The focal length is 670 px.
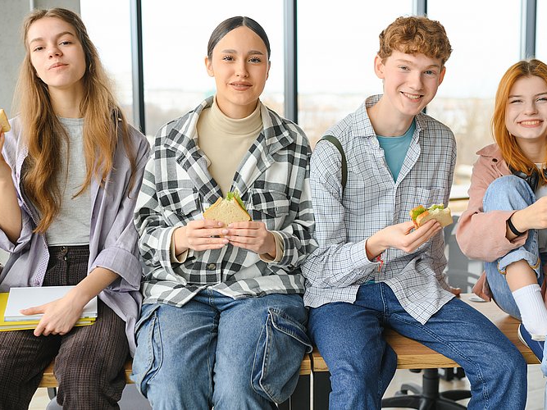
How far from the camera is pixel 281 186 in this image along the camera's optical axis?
85.9 inches

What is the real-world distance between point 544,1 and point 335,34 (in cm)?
205

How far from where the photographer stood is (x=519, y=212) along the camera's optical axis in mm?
1979

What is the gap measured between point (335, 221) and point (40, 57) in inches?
43.0

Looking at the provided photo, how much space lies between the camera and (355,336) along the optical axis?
6.35 ft

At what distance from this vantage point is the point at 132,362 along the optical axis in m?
1.99

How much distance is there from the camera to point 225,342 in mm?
1900

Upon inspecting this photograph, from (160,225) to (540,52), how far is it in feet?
16.6

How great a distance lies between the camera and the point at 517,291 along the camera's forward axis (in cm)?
200

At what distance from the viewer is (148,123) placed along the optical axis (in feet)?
17.1

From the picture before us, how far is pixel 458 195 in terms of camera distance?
591 centimetres

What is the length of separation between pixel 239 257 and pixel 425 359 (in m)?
0.65

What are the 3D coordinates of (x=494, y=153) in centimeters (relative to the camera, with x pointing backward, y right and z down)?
(-228, 76, -18)

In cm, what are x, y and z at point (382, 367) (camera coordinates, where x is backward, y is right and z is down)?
(-195, 32, 48)

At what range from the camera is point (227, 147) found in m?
2.22

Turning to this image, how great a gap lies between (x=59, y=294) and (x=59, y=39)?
2.70 feet

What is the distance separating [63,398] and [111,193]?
2.25ft

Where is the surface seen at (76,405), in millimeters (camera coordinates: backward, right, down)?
(-1823, -526, 536)
